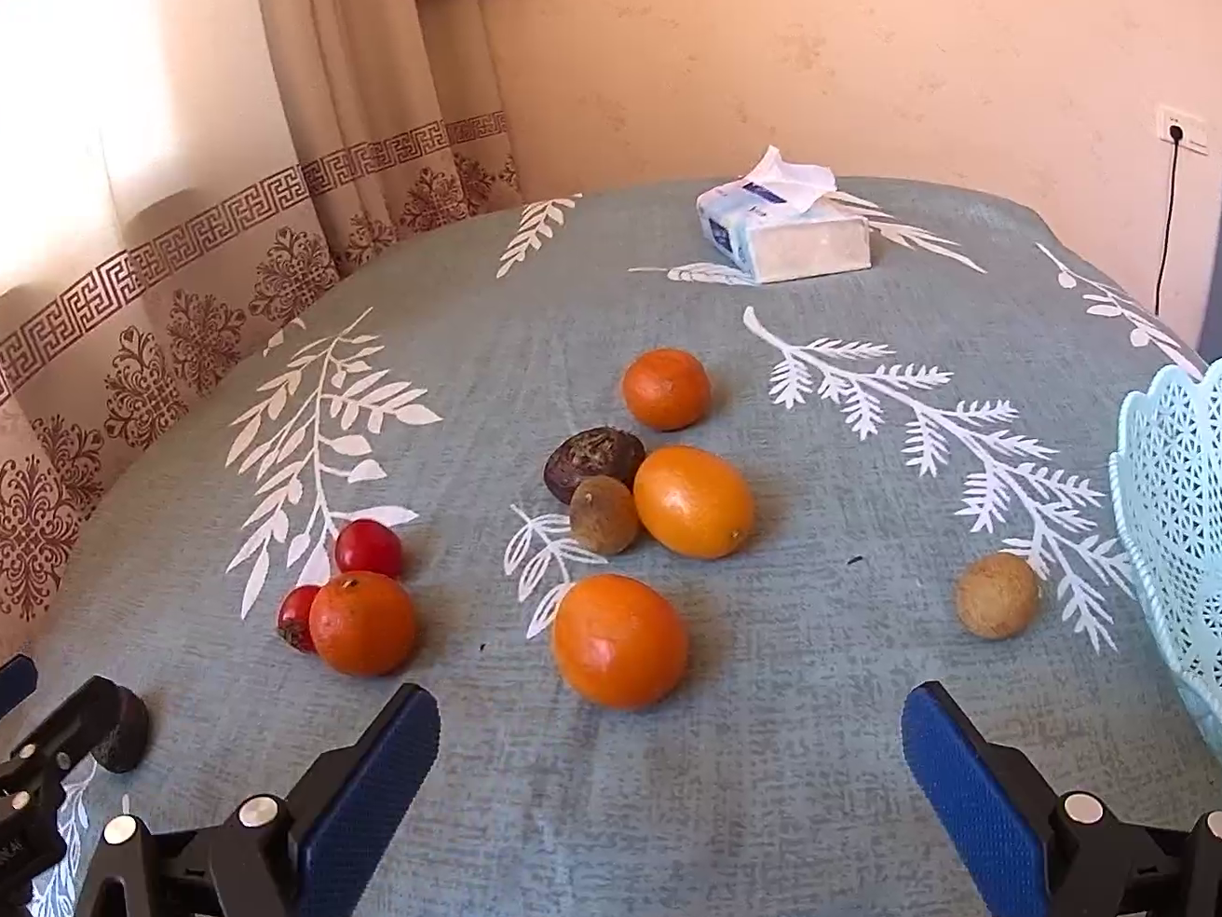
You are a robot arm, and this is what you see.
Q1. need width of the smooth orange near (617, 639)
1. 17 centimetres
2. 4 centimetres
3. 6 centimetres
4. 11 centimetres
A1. 2. 4 centimetres

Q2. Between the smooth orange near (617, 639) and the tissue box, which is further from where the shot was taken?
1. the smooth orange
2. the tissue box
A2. 2. the tissue box

